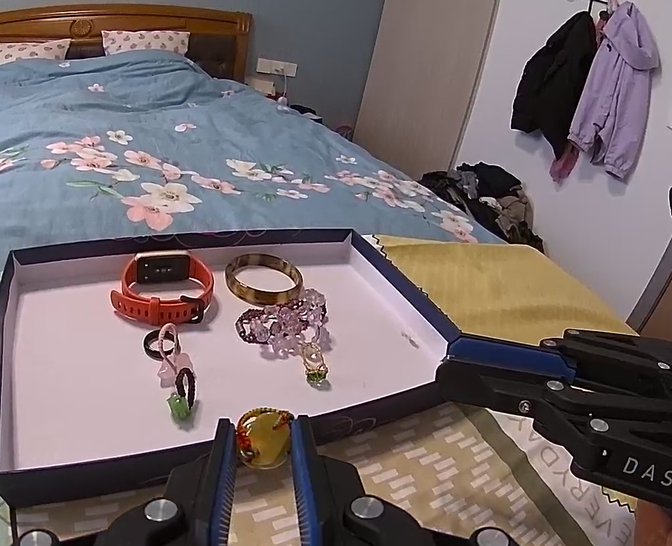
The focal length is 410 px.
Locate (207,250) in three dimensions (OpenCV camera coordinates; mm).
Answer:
(-103, -20, 322)

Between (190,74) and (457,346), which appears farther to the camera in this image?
(190,74)

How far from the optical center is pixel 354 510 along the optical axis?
7.6 centimetres

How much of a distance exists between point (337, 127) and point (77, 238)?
99.74 inches

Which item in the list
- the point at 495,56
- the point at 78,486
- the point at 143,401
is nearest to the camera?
the point at 78,486

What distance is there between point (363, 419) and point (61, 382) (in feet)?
0.567

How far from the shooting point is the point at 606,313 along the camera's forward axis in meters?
0.498

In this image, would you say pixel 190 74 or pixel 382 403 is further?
pixel 190 74

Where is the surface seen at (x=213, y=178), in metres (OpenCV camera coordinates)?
(-0.236, -0.193, 0.784)

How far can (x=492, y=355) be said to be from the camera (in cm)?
17.2

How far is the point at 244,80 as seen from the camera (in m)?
2.183

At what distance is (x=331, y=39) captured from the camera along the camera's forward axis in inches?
92.75

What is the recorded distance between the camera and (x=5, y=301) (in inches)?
7.80

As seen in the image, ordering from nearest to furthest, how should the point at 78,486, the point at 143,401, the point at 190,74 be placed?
the point at 78,486
the point at 143,401
the point at 190,74

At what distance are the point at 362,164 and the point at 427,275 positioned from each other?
0.768 m

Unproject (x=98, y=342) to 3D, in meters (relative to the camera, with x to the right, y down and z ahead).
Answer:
(-0.146, 0.041, 0.224)

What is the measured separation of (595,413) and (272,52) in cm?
255.7

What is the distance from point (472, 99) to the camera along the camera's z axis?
1952mm

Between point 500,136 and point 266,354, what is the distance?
6.405 ft

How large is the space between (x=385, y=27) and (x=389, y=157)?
910 mm

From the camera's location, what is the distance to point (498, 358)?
0.171 meters

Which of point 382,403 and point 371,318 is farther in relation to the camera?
point 371,318

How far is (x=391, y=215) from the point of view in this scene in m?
0.792
